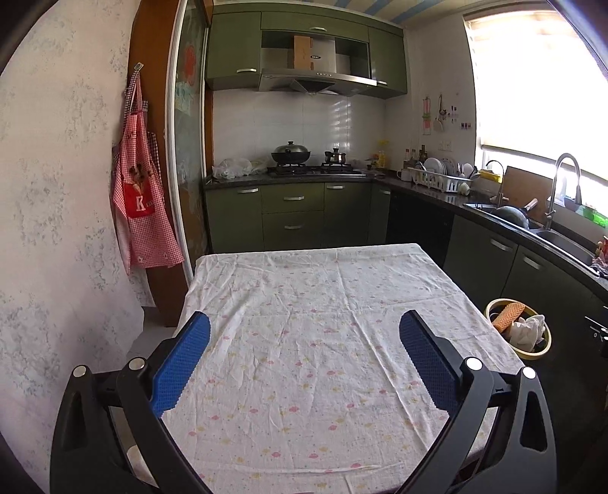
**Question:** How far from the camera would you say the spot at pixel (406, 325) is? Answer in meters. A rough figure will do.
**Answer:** 0.10

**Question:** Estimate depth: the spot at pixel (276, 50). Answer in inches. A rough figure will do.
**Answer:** 60

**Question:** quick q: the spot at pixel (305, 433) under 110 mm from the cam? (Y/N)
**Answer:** N.

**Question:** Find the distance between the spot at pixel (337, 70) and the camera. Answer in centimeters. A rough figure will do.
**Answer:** 174

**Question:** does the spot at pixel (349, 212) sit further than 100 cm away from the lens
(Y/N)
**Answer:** Y.

